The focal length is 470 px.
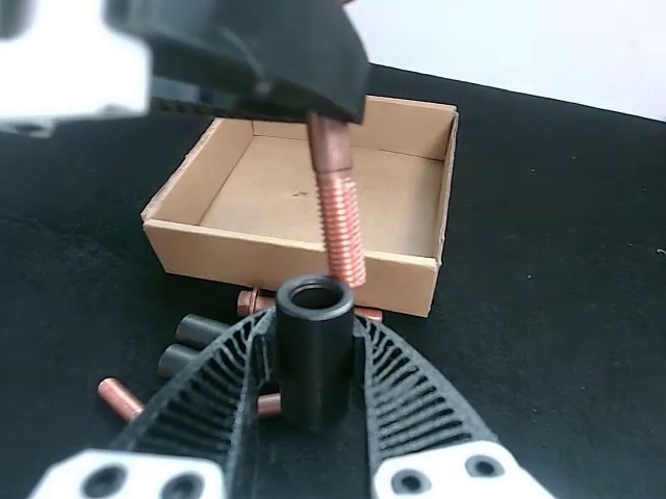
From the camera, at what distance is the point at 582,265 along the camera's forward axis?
0.28 m

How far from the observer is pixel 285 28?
0.259 feet

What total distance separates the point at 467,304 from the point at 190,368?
189 millimetres

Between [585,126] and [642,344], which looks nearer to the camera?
[642,344]

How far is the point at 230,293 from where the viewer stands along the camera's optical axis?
26.7cm

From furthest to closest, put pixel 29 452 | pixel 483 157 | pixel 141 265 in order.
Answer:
pixel 483 157 > pixel 141 265 > pixel 29 452

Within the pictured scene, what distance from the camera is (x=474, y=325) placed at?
0.25 metres

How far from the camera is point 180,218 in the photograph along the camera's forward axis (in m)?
0.28

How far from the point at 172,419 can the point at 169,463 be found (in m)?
0.01

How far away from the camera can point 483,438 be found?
0.08 meters

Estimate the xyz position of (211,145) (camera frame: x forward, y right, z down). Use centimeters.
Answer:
(30.6, -8.7, -6.8)

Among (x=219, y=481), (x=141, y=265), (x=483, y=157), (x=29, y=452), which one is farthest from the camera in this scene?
(x=483, y=157)

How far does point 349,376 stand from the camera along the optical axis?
0.13 metres

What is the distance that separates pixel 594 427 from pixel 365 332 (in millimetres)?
153

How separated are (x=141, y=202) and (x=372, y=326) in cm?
25.0

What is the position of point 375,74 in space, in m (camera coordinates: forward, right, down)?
(0.446, 0.029, -0.167)

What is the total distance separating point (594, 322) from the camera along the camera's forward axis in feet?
0.83

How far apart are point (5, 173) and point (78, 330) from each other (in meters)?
0.17

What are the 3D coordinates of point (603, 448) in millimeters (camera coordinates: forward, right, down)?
(207, 114, 88)

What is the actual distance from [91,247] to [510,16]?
1.199ft

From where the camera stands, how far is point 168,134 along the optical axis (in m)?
0.38

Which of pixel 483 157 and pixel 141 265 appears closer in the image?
pixel 141 265

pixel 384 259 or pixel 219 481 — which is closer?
pixel 219 481
